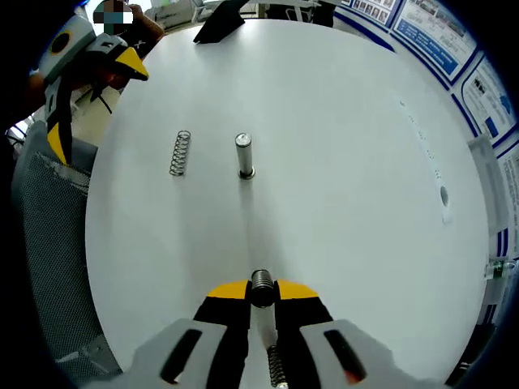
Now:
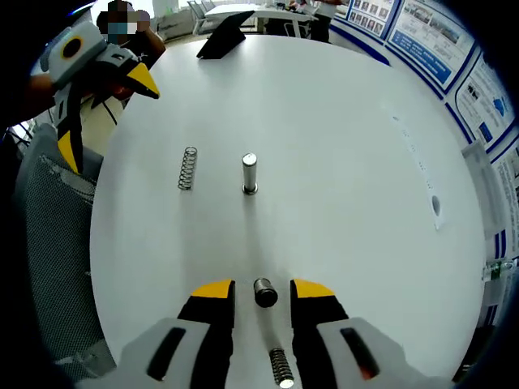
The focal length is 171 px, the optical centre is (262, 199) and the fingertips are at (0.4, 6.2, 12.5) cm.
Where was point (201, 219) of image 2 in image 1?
[195, 206]
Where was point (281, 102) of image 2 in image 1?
[282, 85]
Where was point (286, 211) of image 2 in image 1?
[287, 197]
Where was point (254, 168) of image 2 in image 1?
[249, 151]
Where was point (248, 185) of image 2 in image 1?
[244, 169]
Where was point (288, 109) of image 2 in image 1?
[288, 93]
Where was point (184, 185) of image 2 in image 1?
[176, 170]
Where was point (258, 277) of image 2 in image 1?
[257, 268]
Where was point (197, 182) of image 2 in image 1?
[191, 167]
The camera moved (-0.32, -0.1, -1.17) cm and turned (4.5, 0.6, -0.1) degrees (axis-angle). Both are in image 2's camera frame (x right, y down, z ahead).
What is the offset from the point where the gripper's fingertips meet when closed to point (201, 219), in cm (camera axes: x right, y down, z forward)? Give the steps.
In image 1: (195, 206)
Lens distortion: small
Without the rotation = (195, 206) rotated by (-4.5, -0.6, 0.1) degrees = (192, 219)
Shift in x = 192 - 201 = -9 px, too small to triangulate
Estimated depth ≈ 17.1 cm
Right of the camera ≈ -6.4 cm
Down from the camera ≈ 2.0 cm
From the fingertips = (right, down, depth) - fingertips = (-6.4, 2.0, 17.1) - (0.4, 6.2, 12.5) = (-6.8, -4.2, 4.6) cm
Between the fingers? no
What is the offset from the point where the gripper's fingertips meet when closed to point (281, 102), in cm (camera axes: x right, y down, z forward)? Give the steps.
In image 1: (282, 85)
Lens distortion: too large to triangulate
Estimated depth ≈ 24.2 cm
Right of the camera ≈ 3.1 cm
Down from the camera ≈ -15.7 cm
From the fingertips = (right, down, depth) - fingertips = (3.1, -15.7, 24.2) - (0.4, 6.2, 12.5) = (2.7, -21.9, 11.7) cm
Between the fingers? no
